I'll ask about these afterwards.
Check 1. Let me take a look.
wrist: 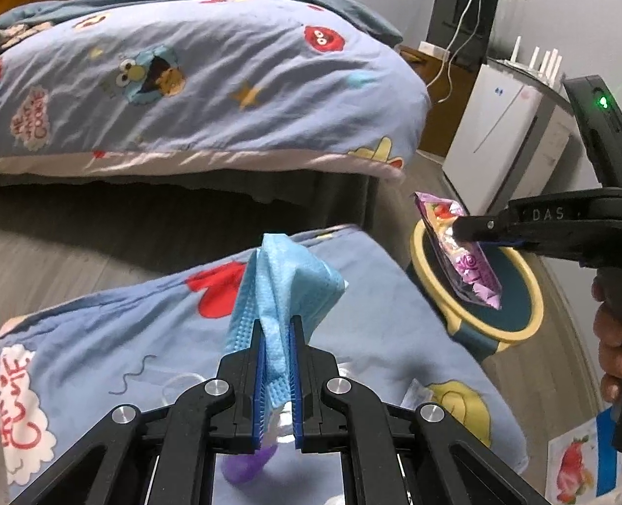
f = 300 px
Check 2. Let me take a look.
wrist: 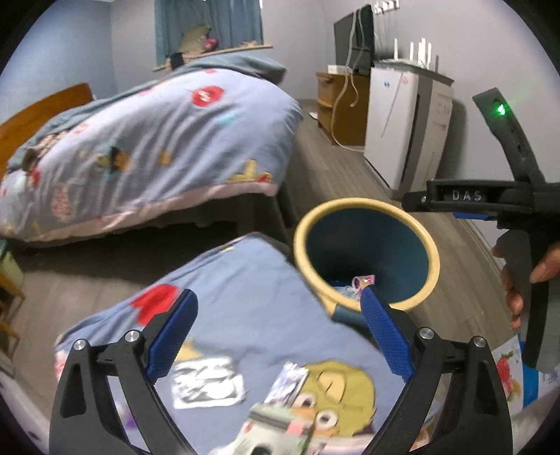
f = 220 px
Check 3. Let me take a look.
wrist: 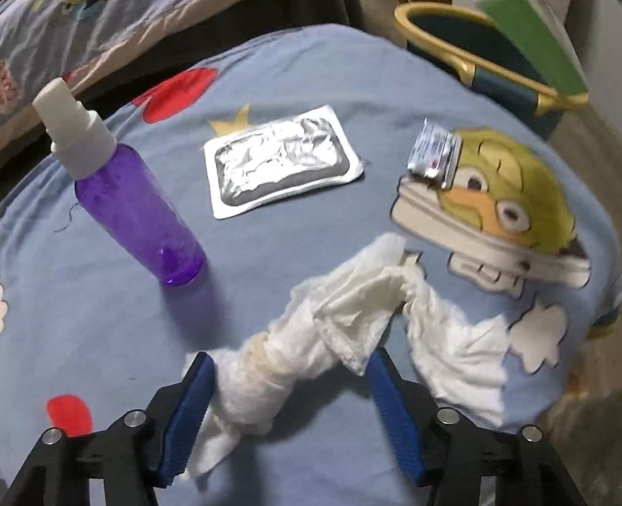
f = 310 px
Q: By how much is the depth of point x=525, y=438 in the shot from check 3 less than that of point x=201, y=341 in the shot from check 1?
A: 8.7 inches
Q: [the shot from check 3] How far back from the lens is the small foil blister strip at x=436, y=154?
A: 7.3 inches
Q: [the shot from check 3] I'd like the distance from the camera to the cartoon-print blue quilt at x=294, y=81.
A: 9.8 inches
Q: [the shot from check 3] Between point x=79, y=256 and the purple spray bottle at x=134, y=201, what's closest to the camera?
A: the purple spray bottle at x=134, y=201
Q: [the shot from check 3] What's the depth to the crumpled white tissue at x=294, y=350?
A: 4.3 inches
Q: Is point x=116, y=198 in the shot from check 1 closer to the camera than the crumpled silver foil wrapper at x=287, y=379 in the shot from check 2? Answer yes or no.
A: no
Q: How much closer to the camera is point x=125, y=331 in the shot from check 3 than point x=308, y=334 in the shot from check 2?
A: 4.6 inches
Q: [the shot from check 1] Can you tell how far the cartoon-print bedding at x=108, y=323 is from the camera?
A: 9.9 inches
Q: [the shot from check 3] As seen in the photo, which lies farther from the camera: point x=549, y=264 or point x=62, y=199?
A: point x=62, y=199
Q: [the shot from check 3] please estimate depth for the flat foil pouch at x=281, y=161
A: 7.4 inches
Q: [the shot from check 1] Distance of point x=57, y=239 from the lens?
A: 22.7 inches
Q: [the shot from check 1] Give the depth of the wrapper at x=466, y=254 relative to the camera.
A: 8.1 inches
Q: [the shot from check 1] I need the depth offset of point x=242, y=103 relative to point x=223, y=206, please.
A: -13.2 inches
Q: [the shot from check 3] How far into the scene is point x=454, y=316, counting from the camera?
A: 5.4 inches
